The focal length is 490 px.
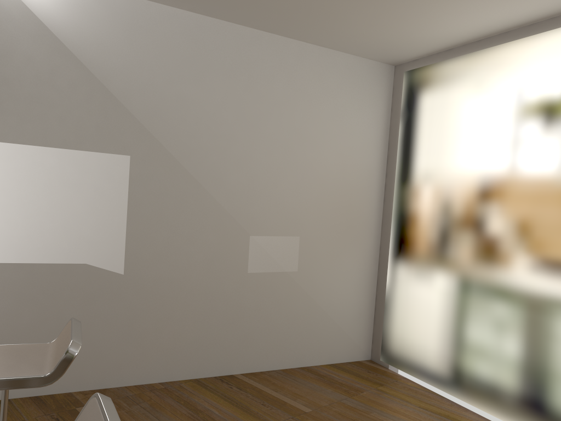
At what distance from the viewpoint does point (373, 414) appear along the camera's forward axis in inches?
132

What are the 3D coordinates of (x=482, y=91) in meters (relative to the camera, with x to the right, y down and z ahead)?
(1.50, -0.88, 3.61)

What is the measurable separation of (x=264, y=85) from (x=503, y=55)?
1.78 meters

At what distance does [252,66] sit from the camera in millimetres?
3836

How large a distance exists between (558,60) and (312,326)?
272 cm

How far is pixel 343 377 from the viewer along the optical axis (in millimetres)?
4021

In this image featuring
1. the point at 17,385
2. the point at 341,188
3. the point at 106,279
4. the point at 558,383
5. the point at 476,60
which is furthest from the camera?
the point at 341,188

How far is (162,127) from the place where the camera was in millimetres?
3525

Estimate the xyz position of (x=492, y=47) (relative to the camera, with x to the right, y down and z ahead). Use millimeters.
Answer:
(1553, -1193, 3555)

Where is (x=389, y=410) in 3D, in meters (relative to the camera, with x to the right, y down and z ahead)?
(0.77, 1.41, 3.44)

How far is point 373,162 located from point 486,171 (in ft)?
3.72

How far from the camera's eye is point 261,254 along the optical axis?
396 centimetres

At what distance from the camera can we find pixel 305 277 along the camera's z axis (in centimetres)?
417

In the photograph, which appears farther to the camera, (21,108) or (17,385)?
(21,108)

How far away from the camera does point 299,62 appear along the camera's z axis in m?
4.03

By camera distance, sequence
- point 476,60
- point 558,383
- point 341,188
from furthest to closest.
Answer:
point 341,188, point 476,60, point 558,383

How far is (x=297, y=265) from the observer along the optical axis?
4.13m

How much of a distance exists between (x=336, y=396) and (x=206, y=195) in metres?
1.80

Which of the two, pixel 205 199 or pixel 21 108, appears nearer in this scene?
pixel 21 108

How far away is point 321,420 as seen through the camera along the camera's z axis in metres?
3.20

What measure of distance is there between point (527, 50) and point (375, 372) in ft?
9.15

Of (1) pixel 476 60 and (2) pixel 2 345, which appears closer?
(2) pixel 2 345

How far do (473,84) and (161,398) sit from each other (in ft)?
10.6
